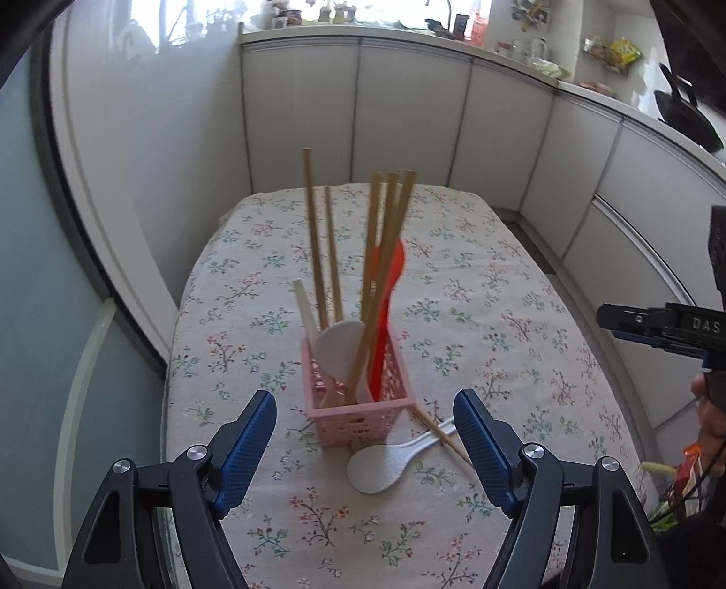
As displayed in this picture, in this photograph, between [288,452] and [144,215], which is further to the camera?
[144,215]

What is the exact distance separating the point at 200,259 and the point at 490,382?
0.530 metres

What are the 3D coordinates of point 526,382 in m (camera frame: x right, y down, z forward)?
(0.214, 0.111, 0.321)

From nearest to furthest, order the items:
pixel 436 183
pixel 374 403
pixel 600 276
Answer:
pixel 374 403 < pixel 600 276 < pixel 436 183

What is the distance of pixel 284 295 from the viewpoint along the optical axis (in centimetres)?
39.9

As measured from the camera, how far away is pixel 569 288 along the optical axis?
95.3cm

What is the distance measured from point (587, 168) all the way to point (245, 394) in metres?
1.202

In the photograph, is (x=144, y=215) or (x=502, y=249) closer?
(x=144, y=215)

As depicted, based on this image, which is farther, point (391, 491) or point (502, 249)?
point (502, 249)

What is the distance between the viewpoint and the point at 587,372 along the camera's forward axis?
0.330 metres

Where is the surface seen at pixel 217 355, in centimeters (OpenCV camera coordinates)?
(-17.6, 7.2, 31.3)

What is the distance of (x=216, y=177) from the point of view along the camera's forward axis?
28.27 inches

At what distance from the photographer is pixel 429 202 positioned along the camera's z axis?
62.4 cm

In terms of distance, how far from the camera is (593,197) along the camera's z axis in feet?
2.449

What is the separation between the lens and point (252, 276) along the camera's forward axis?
421 millimetres

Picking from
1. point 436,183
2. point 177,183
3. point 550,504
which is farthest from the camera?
point 436,183

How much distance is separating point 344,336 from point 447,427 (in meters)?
0.165

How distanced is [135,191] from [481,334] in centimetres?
60.1

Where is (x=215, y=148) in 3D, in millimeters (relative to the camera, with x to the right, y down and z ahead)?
(-421, -428, 675)

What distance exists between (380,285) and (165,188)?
20.82 inches

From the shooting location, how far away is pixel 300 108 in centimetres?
87.0

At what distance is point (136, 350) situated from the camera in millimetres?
245

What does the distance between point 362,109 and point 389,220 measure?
93.0 cm
